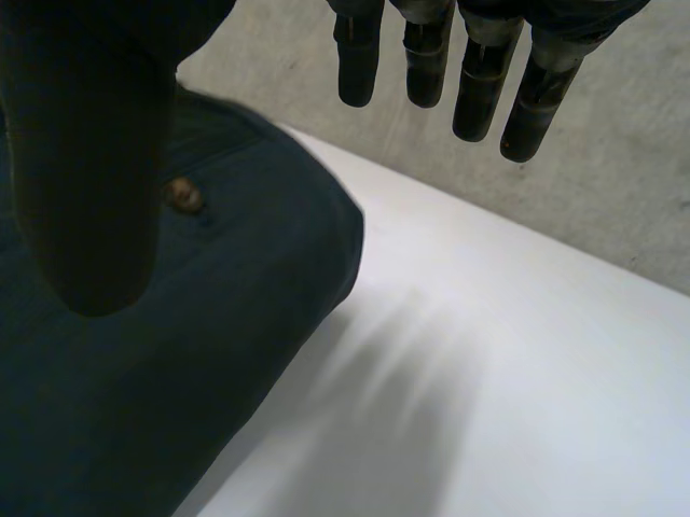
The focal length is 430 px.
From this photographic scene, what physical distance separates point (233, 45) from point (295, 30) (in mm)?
142

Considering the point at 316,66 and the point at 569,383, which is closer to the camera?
the point at 569,383

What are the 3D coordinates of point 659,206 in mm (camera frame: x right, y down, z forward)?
(415, -64, 548)

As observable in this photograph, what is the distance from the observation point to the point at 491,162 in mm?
632

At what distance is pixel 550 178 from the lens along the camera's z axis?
1.968 feet

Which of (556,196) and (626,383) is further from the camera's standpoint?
(556,196)

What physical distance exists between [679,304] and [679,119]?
22.8 centimetres

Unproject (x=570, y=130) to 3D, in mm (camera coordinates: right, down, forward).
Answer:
(311, -168, 570)

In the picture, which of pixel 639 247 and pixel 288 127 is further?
pixel 288 127

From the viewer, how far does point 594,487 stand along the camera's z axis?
0.291 meters

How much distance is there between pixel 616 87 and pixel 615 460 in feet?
1.476

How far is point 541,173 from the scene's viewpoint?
0.604 metres

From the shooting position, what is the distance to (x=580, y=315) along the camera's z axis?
1.456 feet

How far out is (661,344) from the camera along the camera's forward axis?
43.6 cm

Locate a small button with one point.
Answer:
(185, 194)

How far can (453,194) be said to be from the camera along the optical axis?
0.673m

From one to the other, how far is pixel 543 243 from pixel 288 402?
0.449m

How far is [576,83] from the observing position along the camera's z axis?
551 mm
